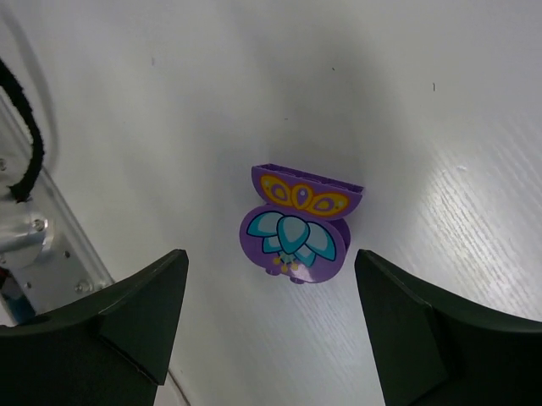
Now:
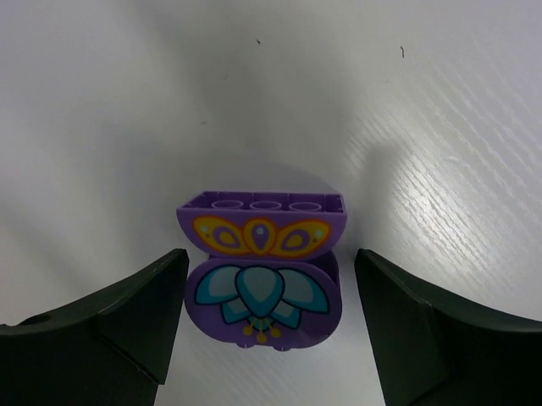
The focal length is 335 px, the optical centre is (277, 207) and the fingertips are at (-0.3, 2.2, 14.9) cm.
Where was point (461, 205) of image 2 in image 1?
[465, 204]
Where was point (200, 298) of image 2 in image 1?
[250, 230]
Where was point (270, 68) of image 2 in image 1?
[338, 87]
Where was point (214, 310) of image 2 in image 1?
[258, 241]
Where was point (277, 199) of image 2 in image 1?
[319, 179]
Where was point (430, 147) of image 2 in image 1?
[446, 157]
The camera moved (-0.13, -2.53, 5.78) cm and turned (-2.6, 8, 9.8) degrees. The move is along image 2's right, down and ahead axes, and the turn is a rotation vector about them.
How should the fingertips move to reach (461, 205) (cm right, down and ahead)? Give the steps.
In image 1: (465, 204)
Lens distortion: small
With the camera's turn undone = (465, 204) rotated by (2.6, -8, -9.8) degrees = (404, 163)
Shift in x = 404 - 461 = -57 px
Pixels from centre = 404 - 277 = 127 px
Depth = (focal length * move right - pixels from centre * move ahead) / shift = (335 * (-0.13) - 127 * 5.78) / (-57) = (-43.55 - 734.06) / (-57) = -777.61 / (-57) = 13.6 cm
Right of the camera: about 7.6 cm
Down from the camera: about 0.0 cm
Offset = (right, down, depth) - fingertips = (7.6, 0.0, 13.6) - (-0.3, 2.2, 14.9) = (7.9, -2.2, -1.3) cm
Between the fingers? no
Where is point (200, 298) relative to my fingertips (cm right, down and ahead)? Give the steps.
In image 1: (250, 230)
Lens distortion: small
With the camera's turn undone = (250, 230) rotated by (2.6, -8, -9.8) degrees = (206, 224)
Shift in y = 224 - 298 = -74 px
Pixels from centre = 224 - 207 = 17 px
Depth = (focal length * move down - pixels from centre * move ahead) / shift = (335 * (-2.53) - 17 * 5.78) / (-74) = (-847.55 - 98.26) / (-74) = -945.81 / (-74) = 12.8 cm
Right of the camera = (x - centre x) * depth / focal length = (200 - 277) * 12.8 / 335 = -2.9 cm
Down from the camera = (y - centre y) * depth / focal length = (298 - 207) * 12.8 / 335 = 3.5 cm
Offset = (right, down, depth) - fingertips = (-2.9, 3.5, 12.8) - (-0.3, 2.2, 14.9) = (-2.6, 1.3, -2.1) cm
Between the fingers? maybe
